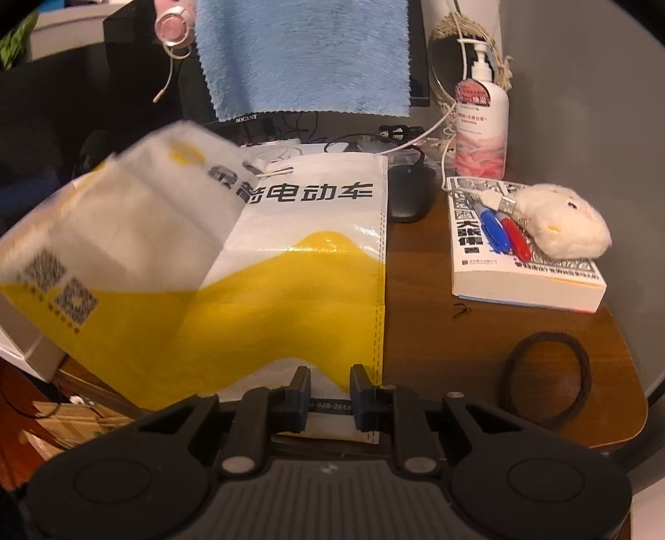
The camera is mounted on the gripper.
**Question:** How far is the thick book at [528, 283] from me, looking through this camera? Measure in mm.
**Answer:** 185

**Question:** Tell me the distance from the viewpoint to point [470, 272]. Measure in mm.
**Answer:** 196

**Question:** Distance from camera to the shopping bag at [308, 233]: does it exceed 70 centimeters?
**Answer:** no

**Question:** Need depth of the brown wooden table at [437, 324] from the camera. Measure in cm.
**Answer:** 19.7

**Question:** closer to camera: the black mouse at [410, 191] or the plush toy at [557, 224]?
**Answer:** plush toy

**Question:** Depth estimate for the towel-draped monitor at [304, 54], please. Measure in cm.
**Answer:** 36.1

